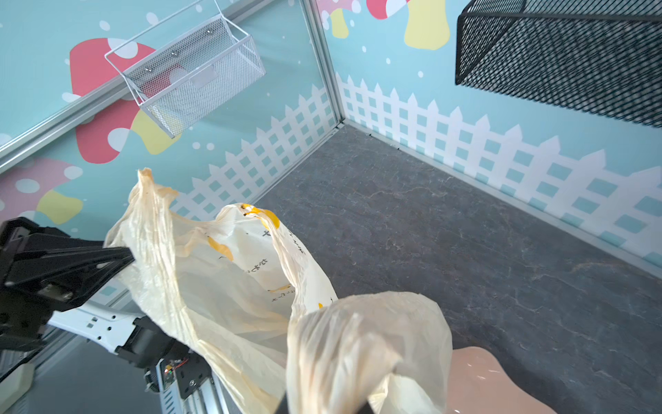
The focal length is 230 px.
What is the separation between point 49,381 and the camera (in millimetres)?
614

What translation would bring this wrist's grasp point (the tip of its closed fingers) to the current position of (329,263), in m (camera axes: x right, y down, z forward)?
(0.010, 0.101, 0.476)

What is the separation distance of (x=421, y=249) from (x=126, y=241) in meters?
0.510

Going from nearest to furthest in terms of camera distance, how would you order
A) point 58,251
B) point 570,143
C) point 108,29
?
point 58,251
point 570,143
point 108,29

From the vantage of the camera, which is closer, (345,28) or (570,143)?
(570,143)

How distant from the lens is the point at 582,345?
364mm

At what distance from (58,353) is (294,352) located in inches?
39.48

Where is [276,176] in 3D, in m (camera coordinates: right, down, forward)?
(-0.188, -0.075, 0.881)

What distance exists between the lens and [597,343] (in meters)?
0.362

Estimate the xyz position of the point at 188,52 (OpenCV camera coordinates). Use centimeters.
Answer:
(-31.4, -31.2, 53.0)

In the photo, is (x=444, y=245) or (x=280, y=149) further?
(x=280, y=149)

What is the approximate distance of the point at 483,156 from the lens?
54.7cm

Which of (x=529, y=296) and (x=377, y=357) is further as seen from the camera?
(x=529, y=296)

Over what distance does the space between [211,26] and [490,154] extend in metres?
0.696

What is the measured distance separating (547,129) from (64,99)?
92.8cm

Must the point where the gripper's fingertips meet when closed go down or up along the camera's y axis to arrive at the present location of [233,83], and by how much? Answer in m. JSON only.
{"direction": "up", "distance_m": 0.284}

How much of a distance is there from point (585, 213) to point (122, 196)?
1.046 m

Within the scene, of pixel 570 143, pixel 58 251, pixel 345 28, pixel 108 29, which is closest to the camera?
pixel 58 251

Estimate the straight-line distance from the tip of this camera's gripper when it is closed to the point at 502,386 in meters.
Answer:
0.399

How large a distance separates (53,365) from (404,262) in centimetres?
98.1

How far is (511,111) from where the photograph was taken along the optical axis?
439 mm

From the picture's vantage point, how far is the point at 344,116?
2.981 ft

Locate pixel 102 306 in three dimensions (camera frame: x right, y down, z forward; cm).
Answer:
(-43.2, 19.8, 44.9)

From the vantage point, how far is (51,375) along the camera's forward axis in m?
0.624

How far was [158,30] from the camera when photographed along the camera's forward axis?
0.502 meters

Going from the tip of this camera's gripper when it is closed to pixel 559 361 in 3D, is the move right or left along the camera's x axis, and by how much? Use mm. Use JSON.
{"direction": "right", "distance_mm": 366}

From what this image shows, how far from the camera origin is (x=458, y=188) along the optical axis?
577 mm
